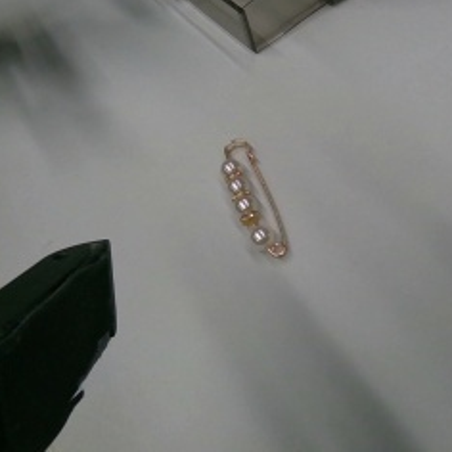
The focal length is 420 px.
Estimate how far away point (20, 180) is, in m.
0.249
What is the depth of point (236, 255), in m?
0.198
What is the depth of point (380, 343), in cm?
16.6
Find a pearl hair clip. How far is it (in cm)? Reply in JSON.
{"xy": [276, 248], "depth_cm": 19.6}
